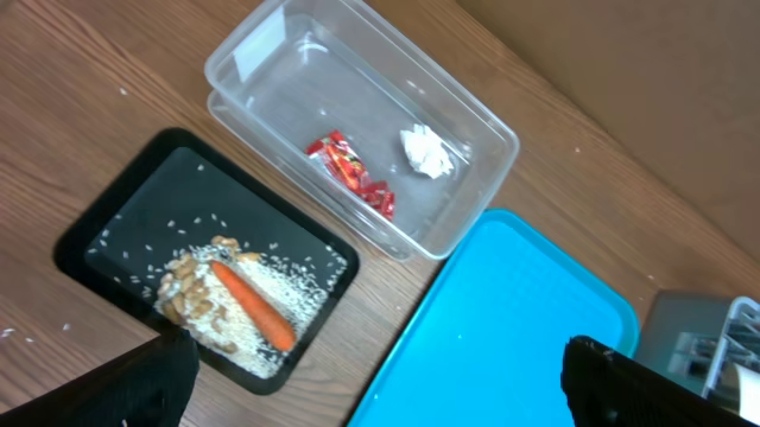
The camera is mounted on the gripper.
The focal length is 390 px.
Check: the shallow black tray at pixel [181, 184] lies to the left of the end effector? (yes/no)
Yes.
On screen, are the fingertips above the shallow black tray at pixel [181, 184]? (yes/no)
No.
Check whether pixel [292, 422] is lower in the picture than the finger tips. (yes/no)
Yes.
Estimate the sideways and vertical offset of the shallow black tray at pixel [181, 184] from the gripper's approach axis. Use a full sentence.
To center the shallow black tray at pixel [181, 184] on the tool axis, the gripper moves 23.3 cm left and 9.2 cm down.
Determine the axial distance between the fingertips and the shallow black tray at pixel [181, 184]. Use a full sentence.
The fingertips would draw level with the shallow black tray at pixel [181, 184] after a forward move of 34.4 cm.
